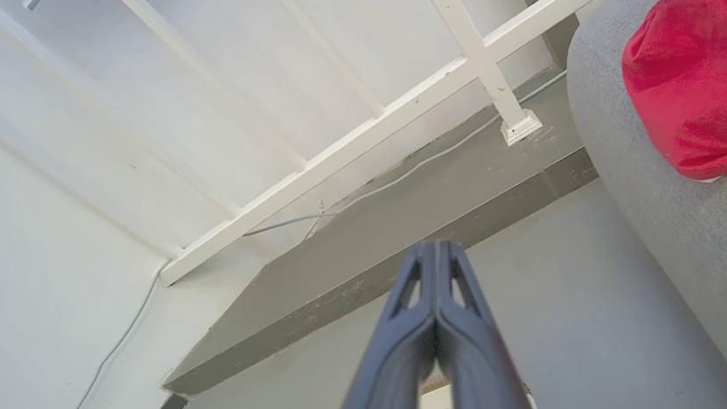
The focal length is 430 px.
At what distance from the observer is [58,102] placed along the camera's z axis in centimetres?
92.3

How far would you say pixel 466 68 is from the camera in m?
0.731

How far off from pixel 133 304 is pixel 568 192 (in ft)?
3.144

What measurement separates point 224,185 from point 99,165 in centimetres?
28.7

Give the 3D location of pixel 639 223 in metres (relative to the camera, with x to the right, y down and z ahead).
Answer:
(0.266, 0.018, 0.380)

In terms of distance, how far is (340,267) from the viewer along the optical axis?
0.906 m

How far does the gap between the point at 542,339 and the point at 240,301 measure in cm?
78.4

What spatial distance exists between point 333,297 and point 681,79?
739 millimetres

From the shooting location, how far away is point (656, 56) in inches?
9.75

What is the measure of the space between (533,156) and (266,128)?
19.37 inches

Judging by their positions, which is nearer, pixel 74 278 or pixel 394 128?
pixel 394 128

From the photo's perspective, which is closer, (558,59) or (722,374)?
(722,374)

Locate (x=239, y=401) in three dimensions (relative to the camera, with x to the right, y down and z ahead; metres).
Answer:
(-0.266, 0.430, 0.953)

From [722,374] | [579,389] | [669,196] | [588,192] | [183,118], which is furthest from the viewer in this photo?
[183,118]

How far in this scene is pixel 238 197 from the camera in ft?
3.928

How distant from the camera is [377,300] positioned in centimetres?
86.5

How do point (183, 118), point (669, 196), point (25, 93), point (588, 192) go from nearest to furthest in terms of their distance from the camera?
point (669, 196) < point (588, 192) < point (25, 93) < point (183, 118)

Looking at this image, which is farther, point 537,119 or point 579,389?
point 537,119

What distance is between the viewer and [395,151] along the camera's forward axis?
42.49 inches

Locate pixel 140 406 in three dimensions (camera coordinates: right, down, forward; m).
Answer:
(-0.520, 0.476, 1.047)

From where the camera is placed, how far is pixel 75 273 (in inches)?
37.71

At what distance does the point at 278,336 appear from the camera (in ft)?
3.126

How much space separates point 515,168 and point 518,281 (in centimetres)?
20.9
